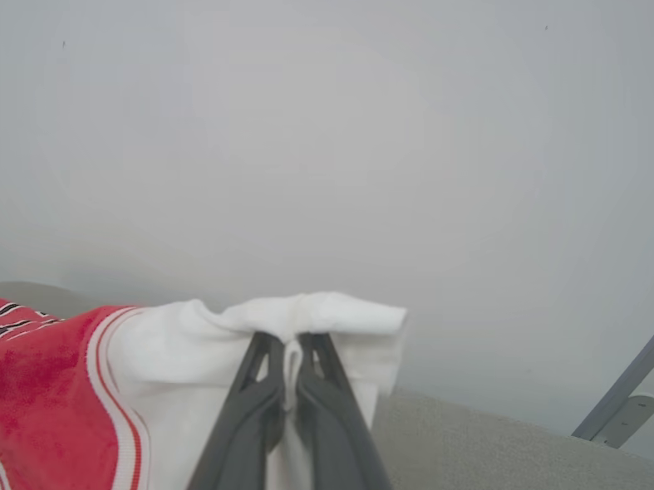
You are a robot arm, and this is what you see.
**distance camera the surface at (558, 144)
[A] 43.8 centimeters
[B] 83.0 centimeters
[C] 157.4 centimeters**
[A]

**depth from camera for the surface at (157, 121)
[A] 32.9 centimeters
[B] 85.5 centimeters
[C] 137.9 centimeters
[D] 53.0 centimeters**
[D]

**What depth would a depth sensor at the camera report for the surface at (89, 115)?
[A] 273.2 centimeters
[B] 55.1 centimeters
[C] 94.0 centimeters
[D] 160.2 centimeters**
[B]

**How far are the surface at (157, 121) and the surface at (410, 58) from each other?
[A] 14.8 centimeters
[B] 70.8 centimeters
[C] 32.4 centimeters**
[C]

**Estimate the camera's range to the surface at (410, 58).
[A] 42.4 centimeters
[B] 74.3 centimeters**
[A]

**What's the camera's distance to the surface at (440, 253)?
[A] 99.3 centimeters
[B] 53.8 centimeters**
[B]

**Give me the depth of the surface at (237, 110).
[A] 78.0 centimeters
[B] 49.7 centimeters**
[B]

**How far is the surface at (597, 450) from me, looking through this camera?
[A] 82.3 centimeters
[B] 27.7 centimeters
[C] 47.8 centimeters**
[C]

